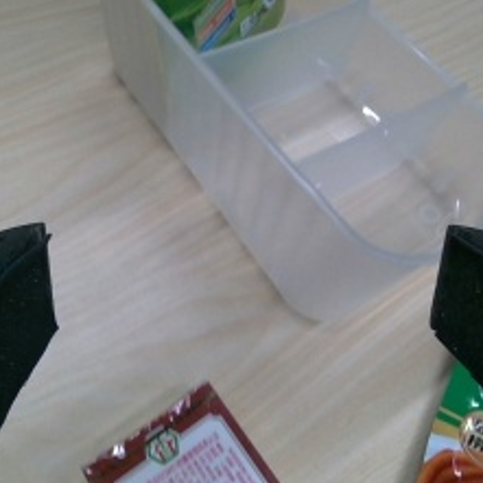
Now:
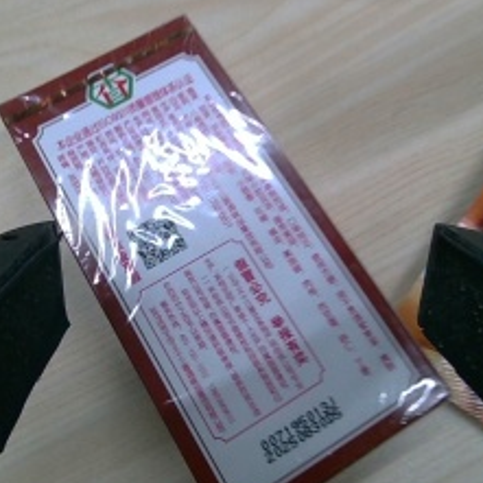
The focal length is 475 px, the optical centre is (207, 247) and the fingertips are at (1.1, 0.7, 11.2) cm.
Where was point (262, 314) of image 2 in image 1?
out of view
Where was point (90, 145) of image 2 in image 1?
out of view
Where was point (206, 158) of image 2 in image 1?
out of view
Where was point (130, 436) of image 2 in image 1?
out of view
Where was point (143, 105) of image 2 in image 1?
[187, 460]
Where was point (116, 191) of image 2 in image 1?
out of view
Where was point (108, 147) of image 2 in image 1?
out of view
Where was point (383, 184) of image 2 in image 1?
[347, 481]
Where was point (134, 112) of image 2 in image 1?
[181, 466]
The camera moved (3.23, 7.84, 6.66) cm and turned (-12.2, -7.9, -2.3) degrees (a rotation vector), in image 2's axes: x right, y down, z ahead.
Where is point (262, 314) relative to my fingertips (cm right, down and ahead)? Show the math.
In image 1: out of view, so can't triangulate
Depth by eye ≈ 10.9 cm
Right of the camera = (x - centre x) · depth / focal length = (262 - 207) · 10.9 / 475 = 1.3 cm
Down from the camera = (y - centre y) · depth / focal length = (314 - 247) · 10.9 / 475 = 1.5 cm
From the fingertips = (right, down, depth) - fingertips = (1.3, 1.5, 10.9) - (1.1, 0.7, 11.2) = (0.2, 0.8, -0.3) cm
If I closed now, would that point be between the fingertips? yes
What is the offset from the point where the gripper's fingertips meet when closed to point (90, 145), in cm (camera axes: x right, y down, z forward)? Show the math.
In image 1: out of view, so can't triangulate
Depth by eye ≈ 12.2 cm
Right of the camera = (x - centre x) · depth / focal length = (90 - 207) · 12.2 / 475 = -3.0 cm
Down from the camera = (y - centre y) · depth / focal length = (145 - 247) · 12.2 / 475 = -2.6 cm
From the fingertips = (right, down, depth) - fingertips = (-3.0, -2.6, 12.2) - (1.1, 0.7, 11.2) = (-4.1, -3.3, 1.0) cm
If I closed now, would that point be between the fingertips? no
